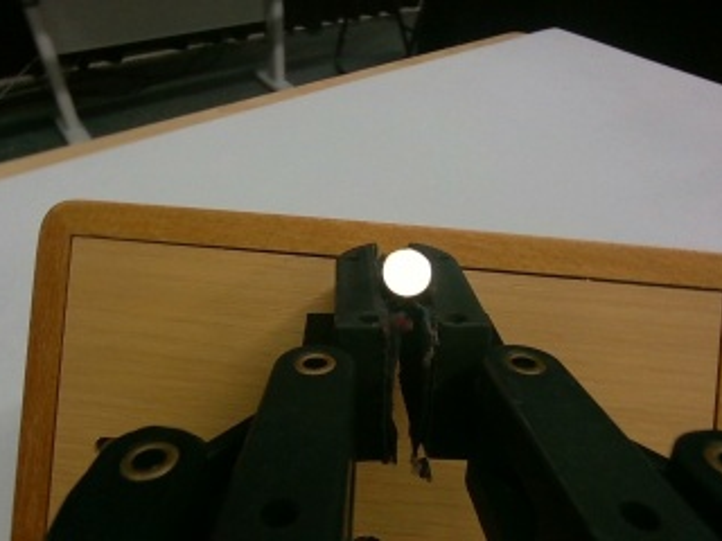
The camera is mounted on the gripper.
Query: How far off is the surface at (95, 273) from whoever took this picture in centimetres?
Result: Close to 10.3 centimeters.
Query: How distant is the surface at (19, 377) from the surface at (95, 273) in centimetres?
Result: Roughly 15.9 centimeters in a straight line.
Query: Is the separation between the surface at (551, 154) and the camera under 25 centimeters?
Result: No
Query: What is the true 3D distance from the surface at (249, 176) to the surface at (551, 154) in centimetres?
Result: Estimated: 24.7 centimeters.
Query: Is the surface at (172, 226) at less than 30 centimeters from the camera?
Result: Yes
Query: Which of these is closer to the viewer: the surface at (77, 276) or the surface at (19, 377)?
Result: That would be the surface at (77, 276).
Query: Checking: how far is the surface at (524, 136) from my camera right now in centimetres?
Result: Roughly 42.8 centimeters from the viewpoint.
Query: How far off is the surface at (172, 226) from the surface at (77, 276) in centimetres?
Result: 2.3 centimeters
